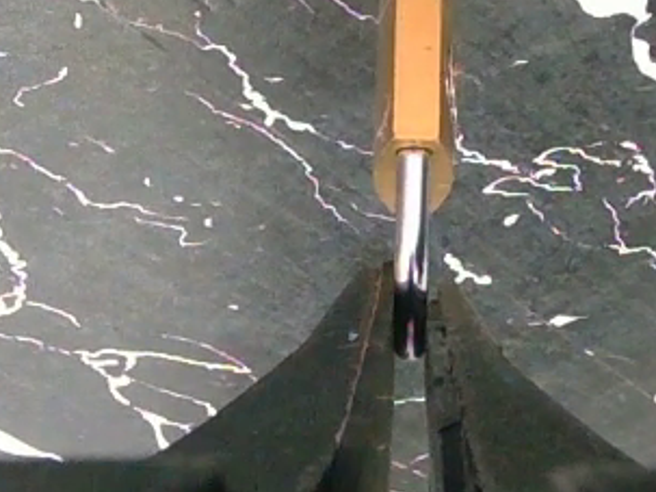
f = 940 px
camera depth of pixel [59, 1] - 16.0 cm
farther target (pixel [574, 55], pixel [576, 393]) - pixel [576, 393]
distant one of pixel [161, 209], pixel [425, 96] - pixel [161, 209]
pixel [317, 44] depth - 16.9 cm
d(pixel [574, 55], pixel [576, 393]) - 12.3 cm
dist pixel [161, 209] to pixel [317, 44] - 5.3 cm
